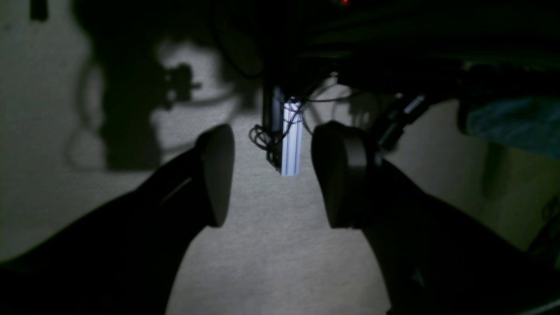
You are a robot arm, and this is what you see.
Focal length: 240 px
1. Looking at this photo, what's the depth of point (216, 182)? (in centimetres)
9.1
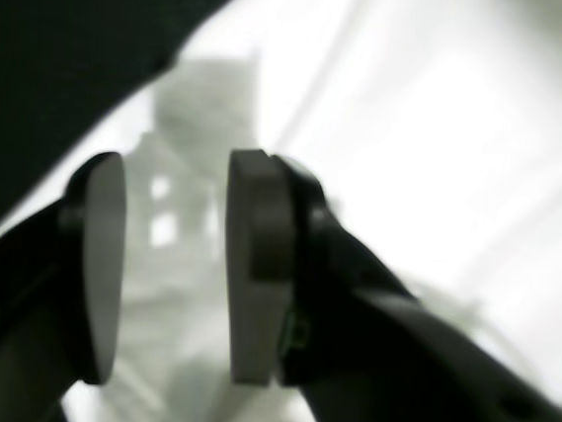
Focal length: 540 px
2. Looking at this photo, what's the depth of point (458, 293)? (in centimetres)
18.4
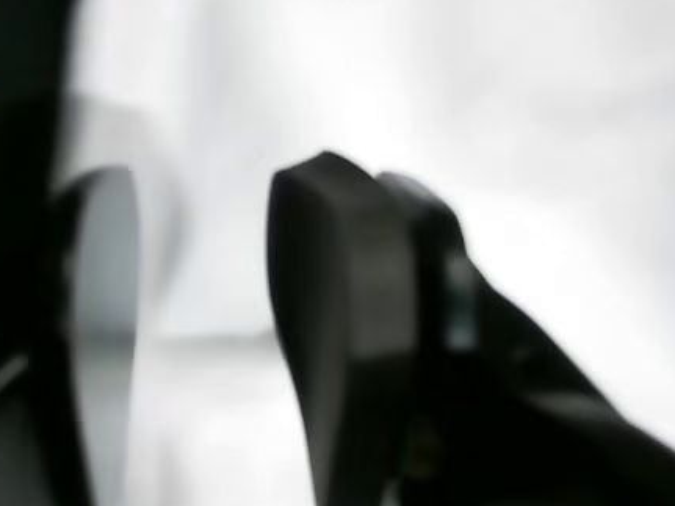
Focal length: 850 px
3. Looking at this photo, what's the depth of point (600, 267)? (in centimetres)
21.1
